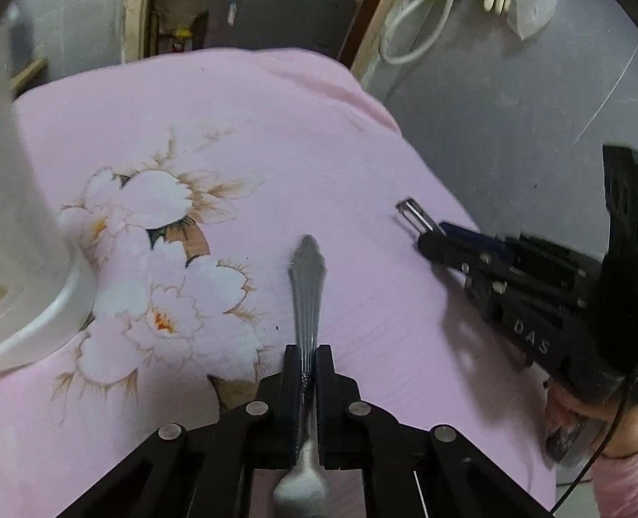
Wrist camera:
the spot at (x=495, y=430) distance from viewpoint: 5.3 in.
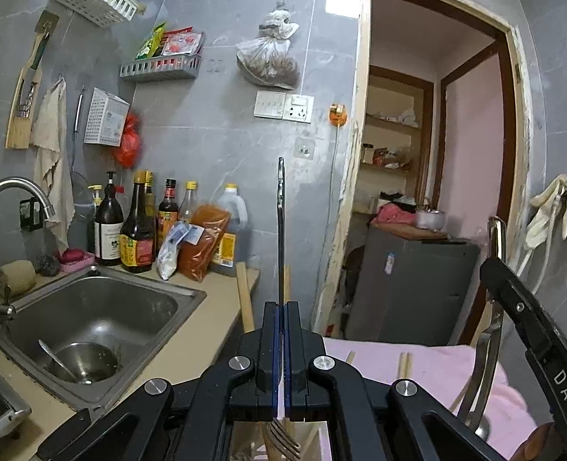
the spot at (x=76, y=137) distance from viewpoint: 21.3 in.
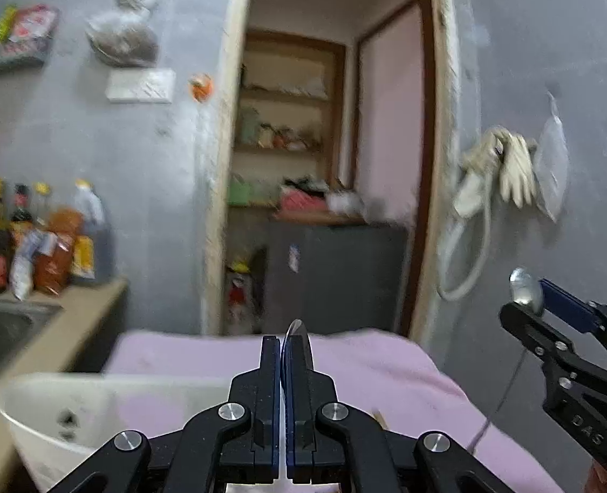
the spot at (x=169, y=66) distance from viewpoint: 27.6 in.
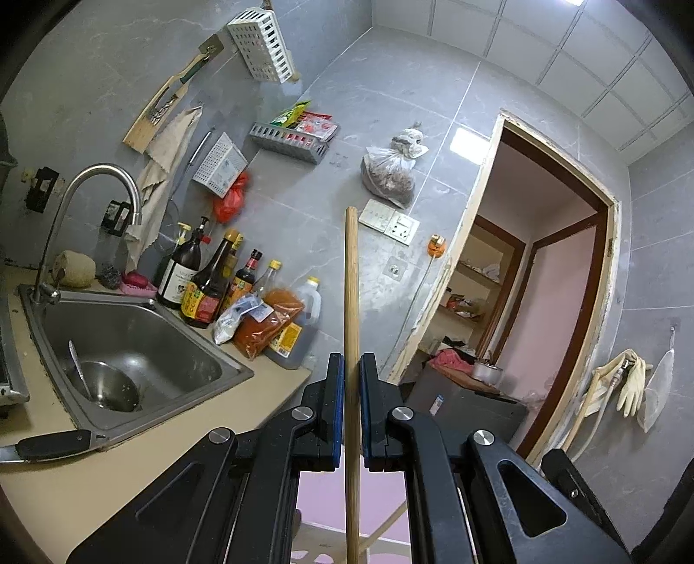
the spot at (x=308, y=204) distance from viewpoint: 31.3 in.
